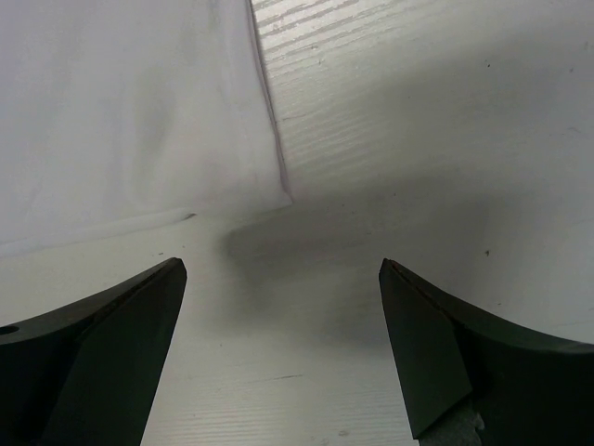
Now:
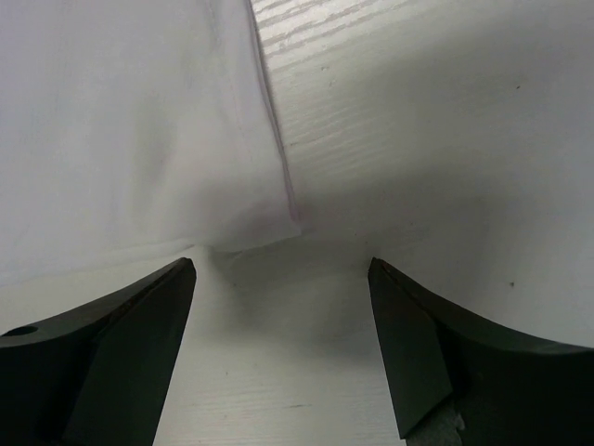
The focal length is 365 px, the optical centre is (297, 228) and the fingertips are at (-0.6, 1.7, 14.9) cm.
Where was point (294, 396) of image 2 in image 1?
[287, 366]
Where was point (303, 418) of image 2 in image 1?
[295, 389]
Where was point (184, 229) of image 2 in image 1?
[183, 198]
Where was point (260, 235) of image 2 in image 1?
[255, 206]
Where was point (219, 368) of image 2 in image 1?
[213, 341]
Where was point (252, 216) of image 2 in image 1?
[247, 190]
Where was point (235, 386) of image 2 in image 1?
[229, 358]
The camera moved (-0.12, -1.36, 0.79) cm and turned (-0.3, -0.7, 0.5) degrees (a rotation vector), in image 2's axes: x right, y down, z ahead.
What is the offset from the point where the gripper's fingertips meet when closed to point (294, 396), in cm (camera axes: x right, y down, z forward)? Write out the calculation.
Match in image 1: (287, 366)
Lens distortion: small
Without the rotation = (287, 366) rotated by (0.3, 0.7, -0.5) degrees = (293, 364)
Disparity in y = 364 - 396 = -32 px
Pixels from centre = 364 - 228 = 136 px
Depth = (focal length * move down - pixels from centre * move ahead) / disparity = (365 * (-1.36) - 136 * 0.79) / (-32) = (-496.4 - 107.44) / (-32) = -603.84 / (-32) = 18.9 cm
Right of the camera = (x - centre x) * depth / focal length = (294 - 297) * 18.9 / 365 = -0.2 cm
Down from the camera = (y - centre y) * depth / focal length = (396 - 228) * 18.9 / 365 = 8.7 cm
From the fingertips = (right, down, depth) - fingertips = (-0.2, 8.7, 18.9) - (-0.6, 1.7, 14.9) = (0.4, 7.0, 4.0) cm
Between the fingers? no
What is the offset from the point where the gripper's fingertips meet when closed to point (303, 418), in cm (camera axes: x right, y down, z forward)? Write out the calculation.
Match in image 1: (295, 389)
Lens distortion: small
Without the rotation = (295, 389) rotated by (0.3, 0.7, -0.5) degrees = (301, 387)
Disparity in y = 387 - 418 = -31 px
Pixels from centre = 387 - 228 = 159 px
Depth = (focal length * move down - pixels from centre * move ahead) / disparity = (365 * (-1.36) - 159 * 0.79) / (-31) = (-496.4 - 125.61) / (-31) = -622.01 / (-31) = 20.1 cm
Right of the camera = (x - centre x) * depth / focal length = (303 - 297) * 20.1 / 365 = 0.3 cm
Down from the camera = (y - centre y) * depth / focal length = (418 - 228) * 20.1 / 365 = 10.5 cm
From the fingertips = (right, down, depth) - fingertips = (0.3, 10.5, 20.1) - (-0.6, 1.7, 14.9) = (0.9, 8.8, 5.2) cm
Between the fingers? no
